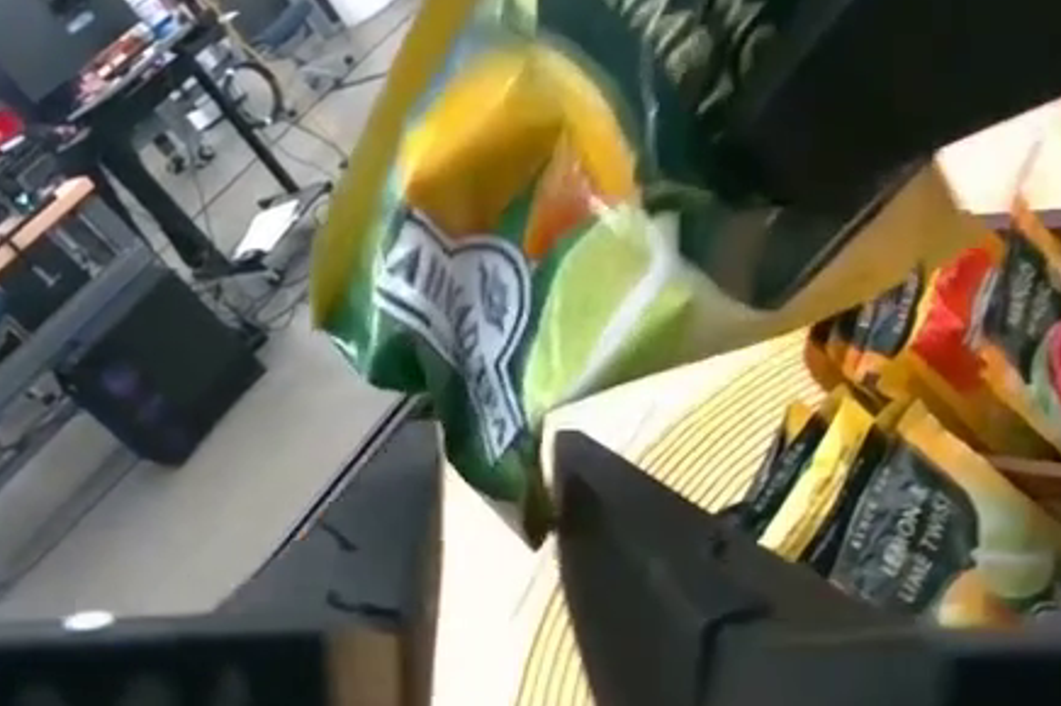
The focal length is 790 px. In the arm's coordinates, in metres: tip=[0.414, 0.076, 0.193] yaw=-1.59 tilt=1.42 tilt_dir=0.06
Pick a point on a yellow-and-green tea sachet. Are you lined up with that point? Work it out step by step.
Yellow-and-green tea sachet: at (485, 244)
Going straight down, the gripper lands at: (505, 461)
Error right in the picture: about 0.013 m (measured in the arm's xy plane; from this camera angle, the point appears left of the landing spot)
Error up in the picture: about -0.005 m (measured in the arm's xy plane; from this camera angle, the point appears above the landing spot)
Picture right, in the arm's axes = (cos(yaw), sin(yaw)) = (cos(-1.59), sin(-1.59)) = (-0.019, -1.000)
Picture up, in the arm's axes = (-sin(yaw), cos(yaw)) = (1.000, -0.019)
Move = error right * picture right + error up * picture up = 0.013 * (-0.019, -1.000) + (-0.005) * (1.000, -0.019) = (-0.005, -0.013) m
New position = tip + move = (0.414, 0.076) + (-0.005, -0.013) = (0.409, 0.063) m
Length of the move = sqrt((-0.005)^2 + (-0.013)^2) = 0.014 m
Lined up (within 0.02 m)? 0.014 < 0.02, so yes
